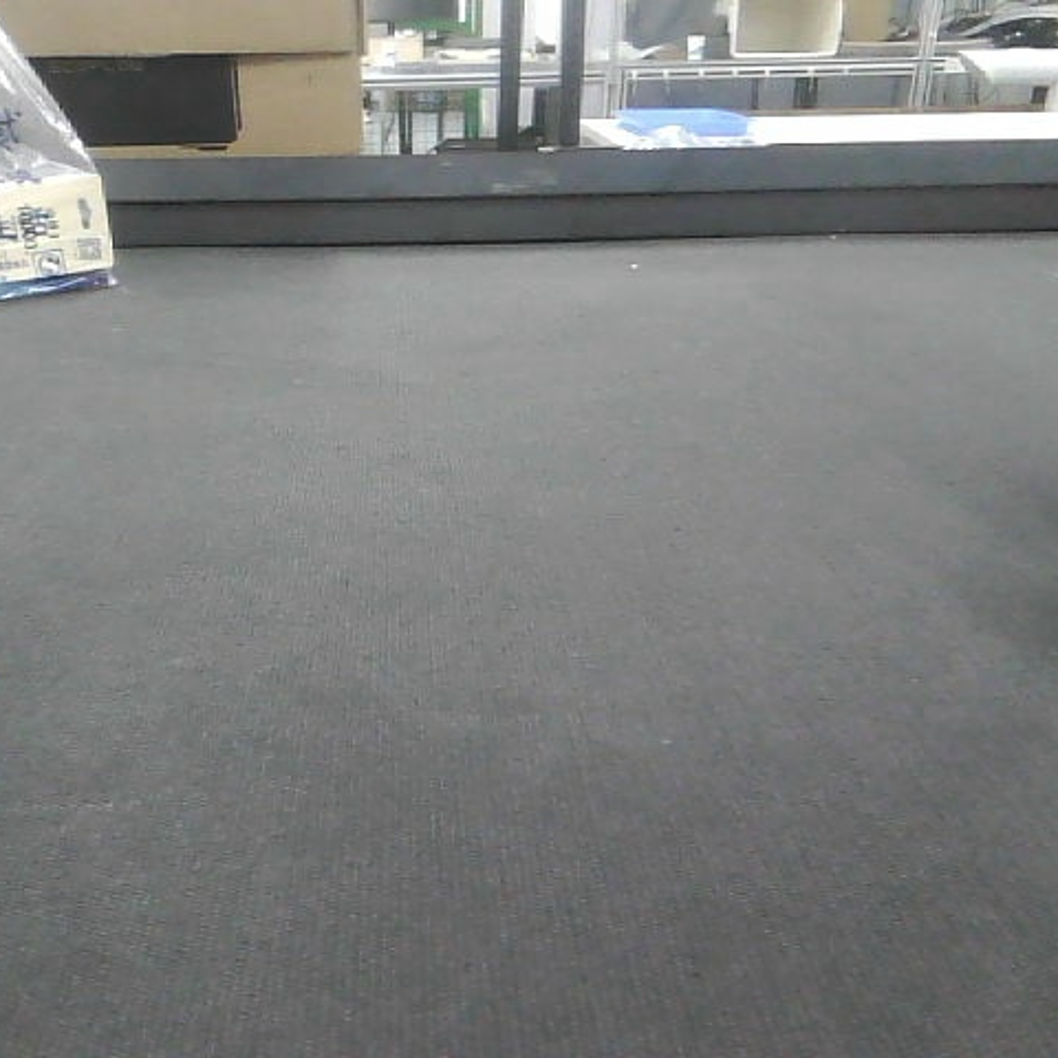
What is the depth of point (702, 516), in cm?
45.4
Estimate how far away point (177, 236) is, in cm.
100.5
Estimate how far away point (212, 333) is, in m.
0.72
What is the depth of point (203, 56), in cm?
97.6
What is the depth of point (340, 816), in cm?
28.4
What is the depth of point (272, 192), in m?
0.99
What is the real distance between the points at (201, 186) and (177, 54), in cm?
11.6
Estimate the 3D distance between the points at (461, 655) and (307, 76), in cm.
78.7
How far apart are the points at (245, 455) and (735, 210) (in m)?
0.65
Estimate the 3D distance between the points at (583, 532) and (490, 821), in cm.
18.1
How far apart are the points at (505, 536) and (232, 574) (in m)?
0.11
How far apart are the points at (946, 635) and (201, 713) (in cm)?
24.5
